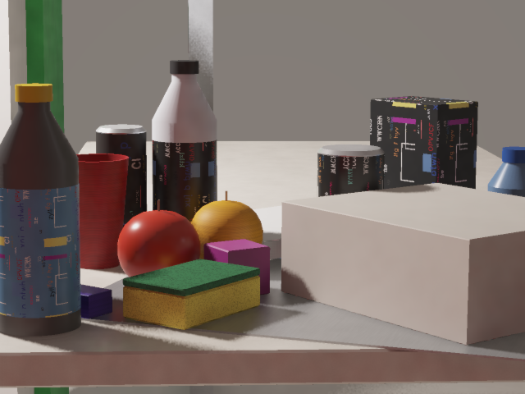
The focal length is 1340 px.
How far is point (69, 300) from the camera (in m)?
1.09
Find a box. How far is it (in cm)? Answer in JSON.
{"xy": [412, 258], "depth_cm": 109.4}
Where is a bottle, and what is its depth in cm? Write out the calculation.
Pixel: (184, 145)
Edges: (152, 141), (216, 141)
Span in pixels = 216 - 152 = 64 px
Physical span ≈ 6.7 cm
Depth = focal length * physical span / span in pixels = 1340 * 6.7 / 64 = 140.3 cm
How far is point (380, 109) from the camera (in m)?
1.43
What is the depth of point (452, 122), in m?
1.39
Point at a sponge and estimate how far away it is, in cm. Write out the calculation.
Pixel: (191, 293)
Edges: (123, 311), (259, 277)
Span in pixels = sqrt((259 - 123)^2 + (311 - 277)^2) = 140 px
Physical span ≈ 12.4 cm
Depth = focal length * physical span / span in pixels = 1340 * 12.4 / 140 = 118.7 cm
